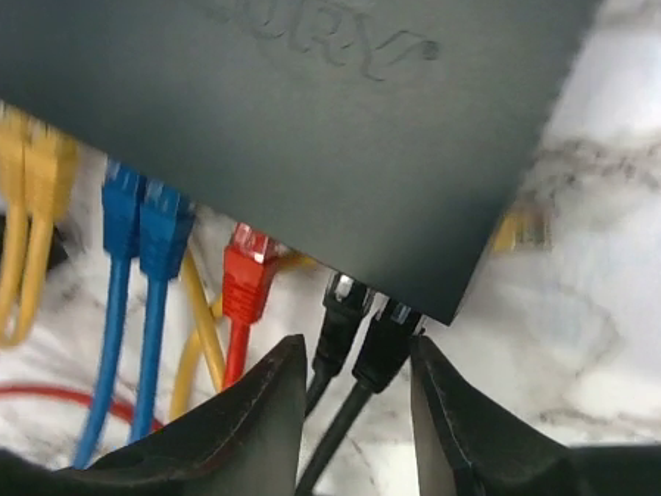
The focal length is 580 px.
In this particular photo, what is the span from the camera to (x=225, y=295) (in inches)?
6.42

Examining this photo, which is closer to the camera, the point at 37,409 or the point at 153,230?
the point at 153,230

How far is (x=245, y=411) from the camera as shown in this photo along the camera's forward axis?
9.3 centimetres

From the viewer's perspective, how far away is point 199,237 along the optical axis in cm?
20.1

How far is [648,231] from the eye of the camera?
5.40 inches

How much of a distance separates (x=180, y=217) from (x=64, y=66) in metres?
0.05

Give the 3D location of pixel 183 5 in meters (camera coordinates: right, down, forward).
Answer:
(-0.033, -0.055, 0.136)

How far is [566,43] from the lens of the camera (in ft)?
0.34

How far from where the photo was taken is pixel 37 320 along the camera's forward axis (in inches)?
10.07

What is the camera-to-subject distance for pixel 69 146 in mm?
180

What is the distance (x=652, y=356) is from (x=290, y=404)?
9.8 centimetres

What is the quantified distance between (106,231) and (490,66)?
0.394ft

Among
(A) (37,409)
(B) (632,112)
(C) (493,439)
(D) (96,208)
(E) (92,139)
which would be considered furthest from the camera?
(A) (37,409)

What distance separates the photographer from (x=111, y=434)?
0.26 m

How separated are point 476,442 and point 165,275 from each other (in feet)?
0.39

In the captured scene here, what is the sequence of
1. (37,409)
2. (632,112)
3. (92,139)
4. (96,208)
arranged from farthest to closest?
1. (37,409)
2. (96,208)
3. (92,139)
4. (632,112)

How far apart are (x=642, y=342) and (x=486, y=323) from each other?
42 mm

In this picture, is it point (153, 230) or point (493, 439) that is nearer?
point (493, 439)

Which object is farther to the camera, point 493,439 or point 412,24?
point 412,24

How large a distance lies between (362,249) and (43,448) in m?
0.24

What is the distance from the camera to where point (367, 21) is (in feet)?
0.39

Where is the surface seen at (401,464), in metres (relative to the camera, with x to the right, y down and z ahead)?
(0.025, 0.076, 0.197)

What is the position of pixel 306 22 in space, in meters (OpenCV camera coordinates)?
(-0.005, -0.047, 0.124)
